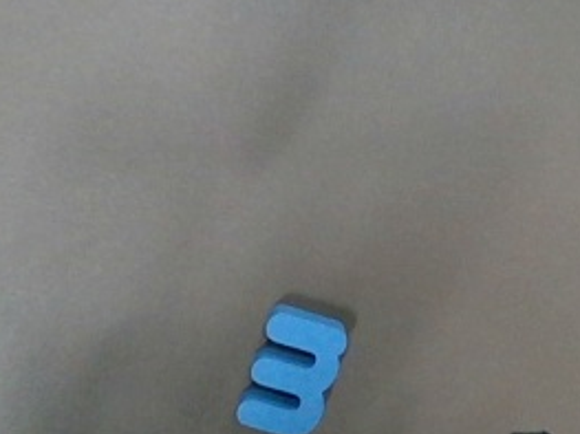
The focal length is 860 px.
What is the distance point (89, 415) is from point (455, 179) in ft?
0.421

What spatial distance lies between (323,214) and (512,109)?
0.204ft

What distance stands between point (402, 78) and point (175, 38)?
64mm

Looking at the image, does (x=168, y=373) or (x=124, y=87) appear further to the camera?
(x=168, y=373)

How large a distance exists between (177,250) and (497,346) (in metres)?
0.099

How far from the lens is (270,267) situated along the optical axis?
250mm

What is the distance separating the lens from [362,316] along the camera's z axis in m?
0.255

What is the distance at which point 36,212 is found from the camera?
0.244 metres

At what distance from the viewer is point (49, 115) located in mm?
237

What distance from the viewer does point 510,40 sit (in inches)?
9.26

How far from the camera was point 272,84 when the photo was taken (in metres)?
0.237

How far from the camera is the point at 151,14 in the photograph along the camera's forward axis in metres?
0.231

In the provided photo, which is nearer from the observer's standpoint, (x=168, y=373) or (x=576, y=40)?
(x=576, y=40)

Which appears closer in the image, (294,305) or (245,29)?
(245,29)

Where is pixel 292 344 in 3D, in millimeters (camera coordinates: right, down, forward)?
(1, 36, 247)

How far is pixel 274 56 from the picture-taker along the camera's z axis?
0.235 metres

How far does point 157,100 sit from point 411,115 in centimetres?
7.1

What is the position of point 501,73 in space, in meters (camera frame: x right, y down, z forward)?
(0.060, -0.041, 0.237)

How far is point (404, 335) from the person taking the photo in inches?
10.11

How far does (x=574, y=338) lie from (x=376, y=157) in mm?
83

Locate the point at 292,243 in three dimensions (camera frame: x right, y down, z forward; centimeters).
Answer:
(0.1, 0.7, 24.9)
